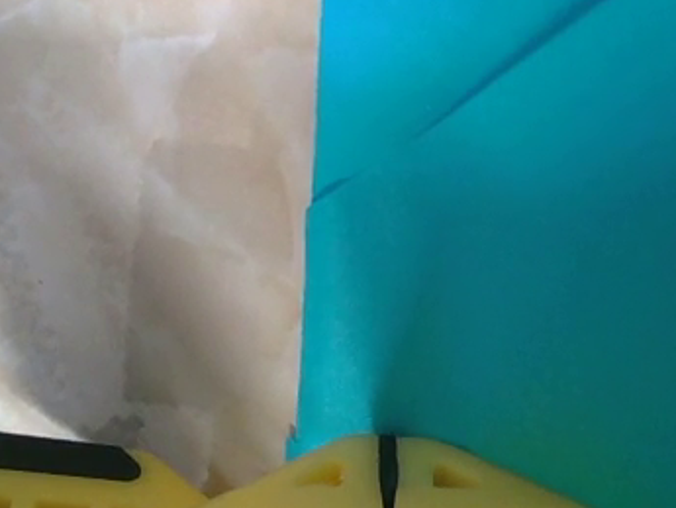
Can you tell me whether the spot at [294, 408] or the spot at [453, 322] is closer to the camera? spot at [453, 322]
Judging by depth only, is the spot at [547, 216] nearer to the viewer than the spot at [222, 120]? yes
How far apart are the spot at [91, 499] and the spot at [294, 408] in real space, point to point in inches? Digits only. 1.5
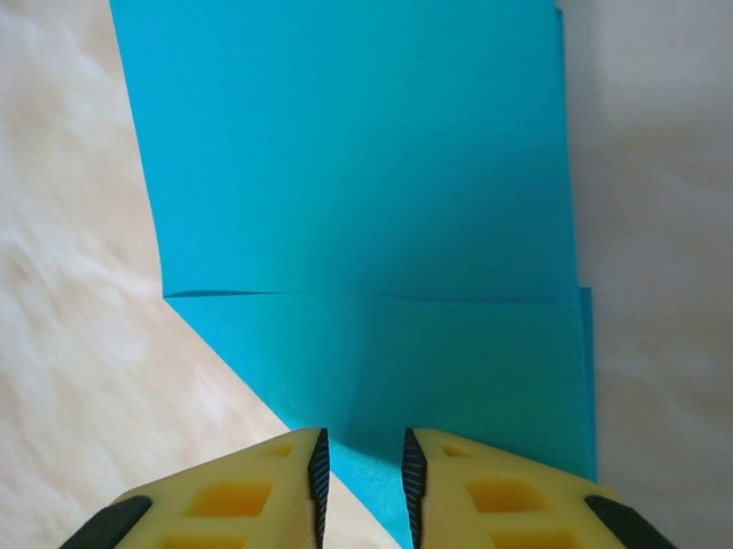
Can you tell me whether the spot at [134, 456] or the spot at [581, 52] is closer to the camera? spot at [581, 52]
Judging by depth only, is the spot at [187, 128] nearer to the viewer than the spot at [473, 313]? no
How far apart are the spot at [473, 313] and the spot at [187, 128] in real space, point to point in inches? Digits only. 2.9
